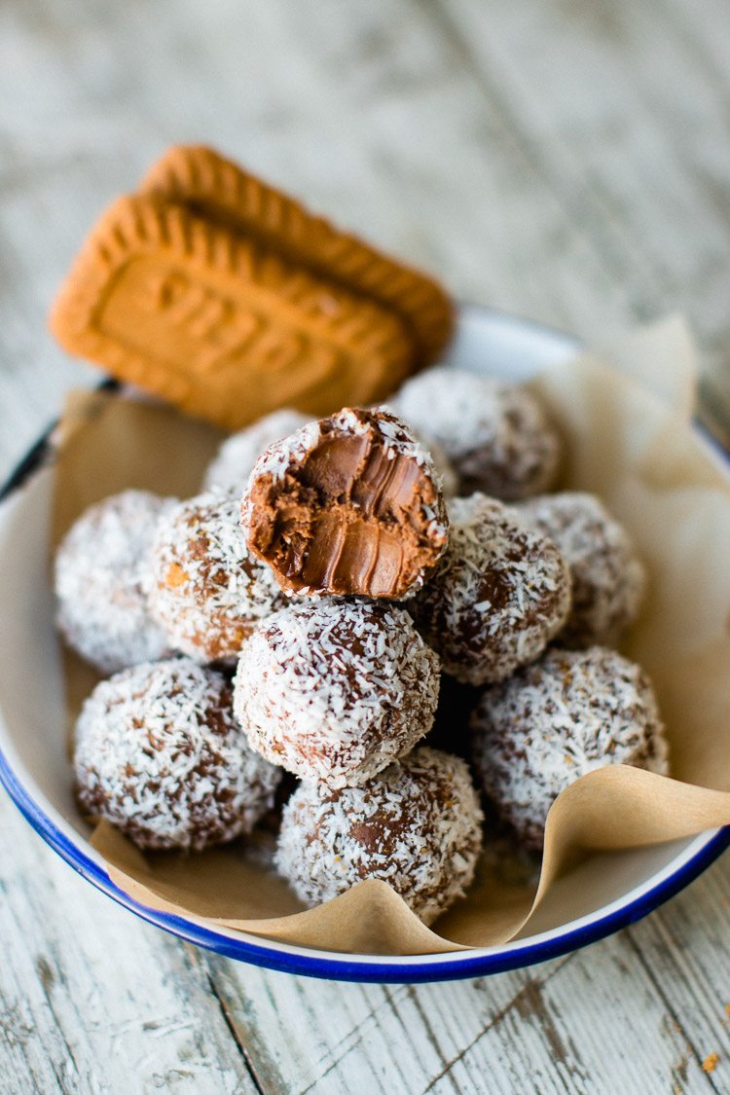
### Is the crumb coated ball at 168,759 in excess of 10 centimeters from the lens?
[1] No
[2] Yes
2

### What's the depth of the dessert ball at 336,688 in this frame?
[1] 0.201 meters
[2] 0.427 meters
1

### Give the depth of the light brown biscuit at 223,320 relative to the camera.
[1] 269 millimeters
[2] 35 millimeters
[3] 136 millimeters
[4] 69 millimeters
1

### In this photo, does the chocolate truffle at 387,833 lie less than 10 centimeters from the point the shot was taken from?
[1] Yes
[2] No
2

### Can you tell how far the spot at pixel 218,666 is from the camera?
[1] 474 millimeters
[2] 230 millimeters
2

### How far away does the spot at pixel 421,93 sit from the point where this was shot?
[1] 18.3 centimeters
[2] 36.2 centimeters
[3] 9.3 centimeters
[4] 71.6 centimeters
2

